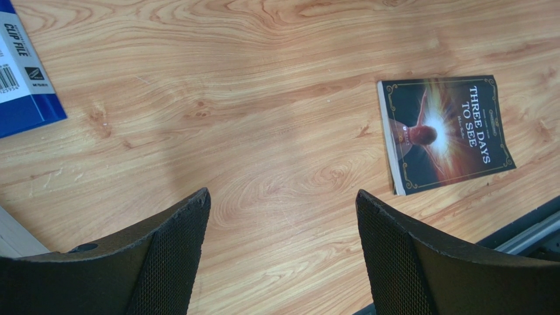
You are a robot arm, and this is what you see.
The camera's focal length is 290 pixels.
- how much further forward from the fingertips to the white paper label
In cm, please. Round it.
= 11
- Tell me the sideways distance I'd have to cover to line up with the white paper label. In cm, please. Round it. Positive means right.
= -21
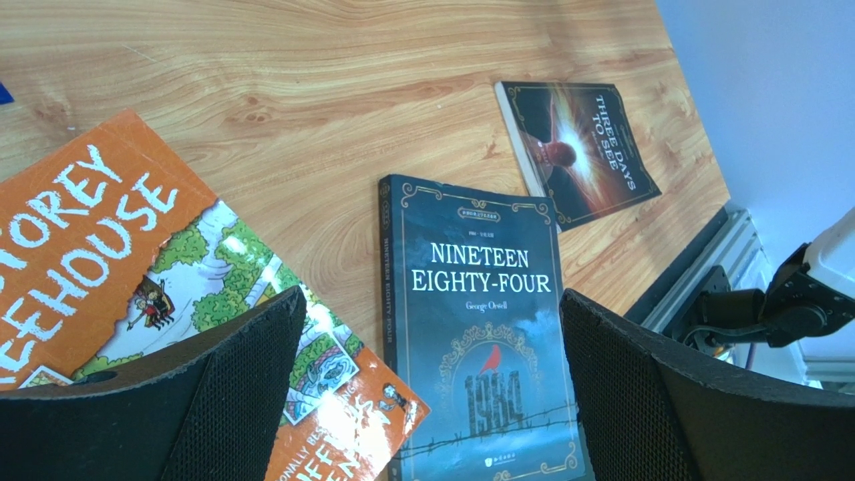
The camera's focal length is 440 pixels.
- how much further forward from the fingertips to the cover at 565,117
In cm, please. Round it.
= 30
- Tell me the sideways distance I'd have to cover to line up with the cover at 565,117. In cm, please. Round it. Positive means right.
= 13
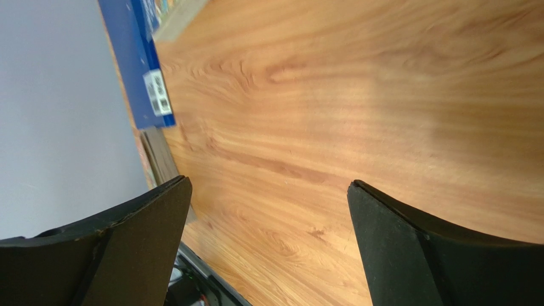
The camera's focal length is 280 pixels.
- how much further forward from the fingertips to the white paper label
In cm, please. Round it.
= 29
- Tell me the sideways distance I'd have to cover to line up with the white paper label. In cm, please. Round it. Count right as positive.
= -19
